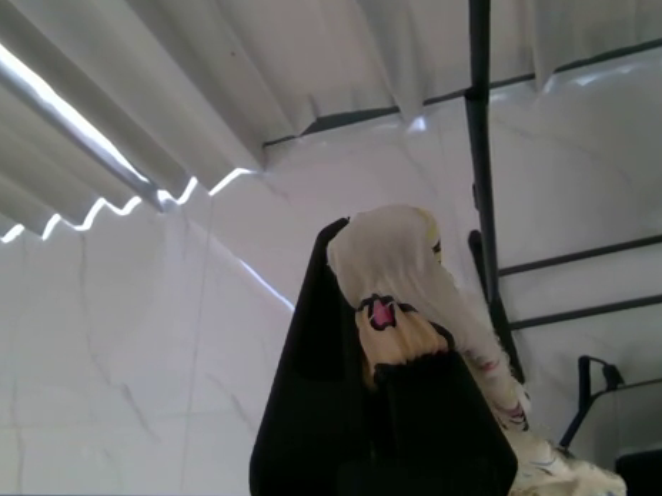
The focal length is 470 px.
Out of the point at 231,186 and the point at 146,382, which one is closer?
the point at 146,382

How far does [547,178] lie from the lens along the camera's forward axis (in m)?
1.273

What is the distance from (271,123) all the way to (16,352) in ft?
3.916

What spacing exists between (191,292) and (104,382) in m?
0.382

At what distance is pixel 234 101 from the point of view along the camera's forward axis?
145.2 centimetres

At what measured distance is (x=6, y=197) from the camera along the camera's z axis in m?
1.617

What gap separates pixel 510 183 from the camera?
130.1 cm

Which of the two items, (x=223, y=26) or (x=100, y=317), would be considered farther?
(x=100, y=317)

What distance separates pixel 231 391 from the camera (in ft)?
4.181

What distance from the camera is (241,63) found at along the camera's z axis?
1.329 meters

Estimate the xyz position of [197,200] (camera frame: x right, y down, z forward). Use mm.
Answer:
(-467, -168, 1612)

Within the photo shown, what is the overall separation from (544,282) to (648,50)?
76.7cm

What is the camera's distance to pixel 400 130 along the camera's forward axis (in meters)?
1.497

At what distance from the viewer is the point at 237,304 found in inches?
54.79

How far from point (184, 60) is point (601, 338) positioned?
1.231m

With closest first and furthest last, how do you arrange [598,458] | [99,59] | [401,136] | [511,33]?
[598,458] → [99,59] → [511,33] → [401,136]

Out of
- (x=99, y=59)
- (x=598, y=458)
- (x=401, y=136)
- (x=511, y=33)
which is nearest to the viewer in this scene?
(x=598, y=458)

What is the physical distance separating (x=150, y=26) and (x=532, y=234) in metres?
1.084

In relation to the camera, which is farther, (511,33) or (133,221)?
(133,221)

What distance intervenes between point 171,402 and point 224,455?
9.12 inches

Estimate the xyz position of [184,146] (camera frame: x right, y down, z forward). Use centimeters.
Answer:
(-45.6, -31.9, 143.3)

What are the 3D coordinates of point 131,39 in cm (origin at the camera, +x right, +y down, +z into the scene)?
(-48.2, -50.8, 110.0)

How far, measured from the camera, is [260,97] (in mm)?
1451
